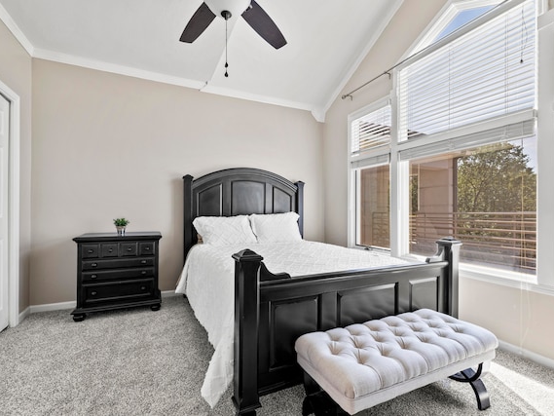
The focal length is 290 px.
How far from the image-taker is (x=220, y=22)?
3140mm

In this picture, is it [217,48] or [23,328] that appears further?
[217,48]

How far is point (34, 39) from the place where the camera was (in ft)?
9.98

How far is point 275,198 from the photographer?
14.1ft

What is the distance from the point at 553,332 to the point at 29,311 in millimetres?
4815

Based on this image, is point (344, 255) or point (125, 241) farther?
point (125, 241)

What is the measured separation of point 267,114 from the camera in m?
4.41

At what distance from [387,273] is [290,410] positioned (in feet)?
3.41

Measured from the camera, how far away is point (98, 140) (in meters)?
3.43

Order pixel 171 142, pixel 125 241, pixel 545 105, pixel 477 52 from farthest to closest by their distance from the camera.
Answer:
pixel 171 142 > pixel 125 241 > pixel 477 52 > pixel 545 105

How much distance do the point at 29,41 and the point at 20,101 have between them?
71cm

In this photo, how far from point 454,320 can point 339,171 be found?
2886 mm

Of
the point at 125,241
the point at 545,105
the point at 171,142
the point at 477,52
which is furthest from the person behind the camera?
the point at 171,142

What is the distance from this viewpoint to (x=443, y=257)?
90.3 inches

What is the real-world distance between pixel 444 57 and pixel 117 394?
12.9ft

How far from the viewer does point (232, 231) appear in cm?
357

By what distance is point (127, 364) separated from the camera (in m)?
2.12

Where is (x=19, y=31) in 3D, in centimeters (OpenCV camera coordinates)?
(-258, -177, 289)

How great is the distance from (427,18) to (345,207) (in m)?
2.41

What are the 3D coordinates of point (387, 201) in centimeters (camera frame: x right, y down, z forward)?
(140, -9, 365)

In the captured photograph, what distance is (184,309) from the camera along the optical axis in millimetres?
3299

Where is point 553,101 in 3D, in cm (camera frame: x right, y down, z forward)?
(201, -77, 209)

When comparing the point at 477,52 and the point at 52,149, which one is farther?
the point at 52,149
